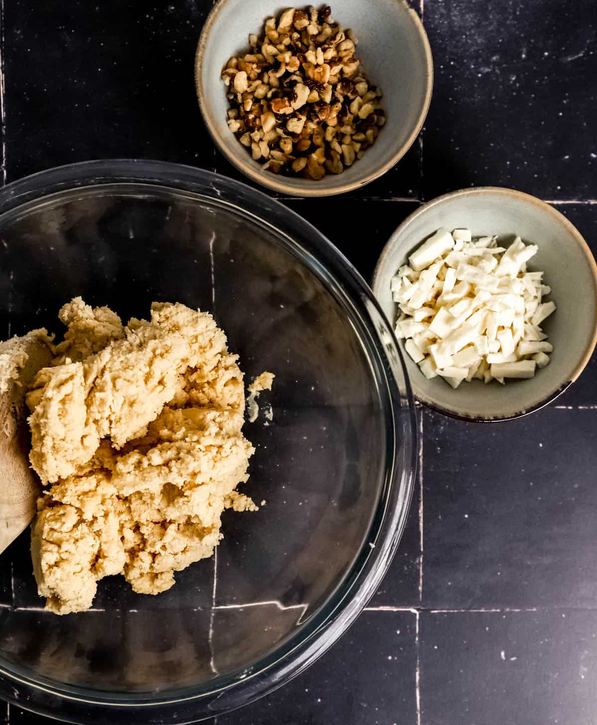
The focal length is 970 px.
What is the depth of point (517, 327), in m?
0.497
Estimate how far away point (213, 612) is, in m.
0.459
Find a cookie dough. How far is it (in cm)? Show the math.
Pixel: (134, 450)
Endpoints: (88, 607), (168, 305)
Size in pixels = sqrt((168 - 88)**2 + (607 - 305)**2) = 312 px
Actual size ~ 13.7 cm
Depth = focal length * actual size / size in pixels = 970 * 13.7 / 312 = 42.6 cm
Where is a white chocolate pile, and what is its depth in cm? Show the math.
Pixel: (472, 309)
Endpoints: (408, 259), (546, 364)
Size in pixels = sqrt((546 - 408)**2 + (364 - 259)**2) = 173 px
Actual size ~ 8.9 cm
Depth = focal length * actual size / size in pixels = 970 * 8.9 / 173 = 49.9 cm
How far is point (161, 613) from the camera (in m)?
0.458
